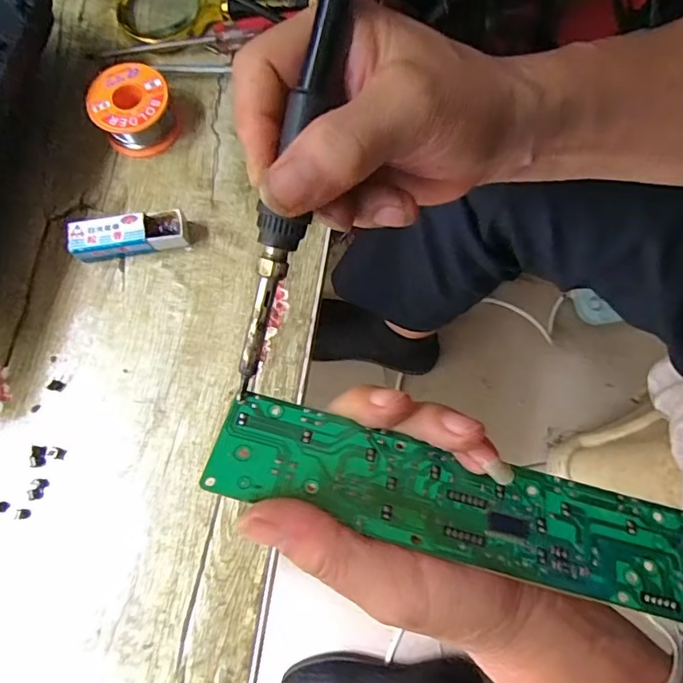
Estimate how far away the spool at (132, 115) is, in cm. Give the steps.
Opposite edges: (134, 62), (135, 158)
Real size ≈ 6.6 cm
Size in pixels = √((135 - 134)² + (158 - 62)²) = 96 px
Focal length ≈ 510 px
Distance from the camera = focal length · real size / size in pixels = 510 · 6.6 / 96 = 35.1 cm
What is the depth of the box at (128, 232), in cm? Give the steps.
Opposite edges: (66, 244), (187, 226)
Real size ≈ 8.0 cm
Size in pixels = √((187 - 66)² + (244 - 226)²) = 122 px
Distance from the camera = focal length · real size / size in pixels = 510 · 8.0 / 122 = 33.4 cm
